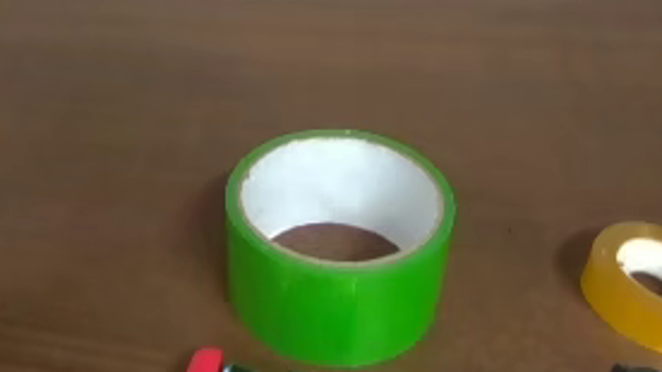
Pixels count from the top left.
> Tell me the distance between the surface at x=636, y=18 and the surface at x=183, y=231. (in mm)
That's roughly 369 mm.
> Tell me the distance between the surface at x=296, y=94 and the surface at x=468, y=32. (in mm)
That's roughly 142 mm.
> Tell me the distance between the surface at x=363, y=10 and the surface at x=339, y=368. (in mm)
That's roughly 313 mm.
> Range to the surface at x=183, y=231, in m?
Depth: 0.361 m.
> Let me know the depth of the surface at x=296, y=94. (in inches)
Around 18.1 in.
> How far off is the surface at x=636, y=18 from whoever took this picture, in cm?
55.8 cm, roughly.
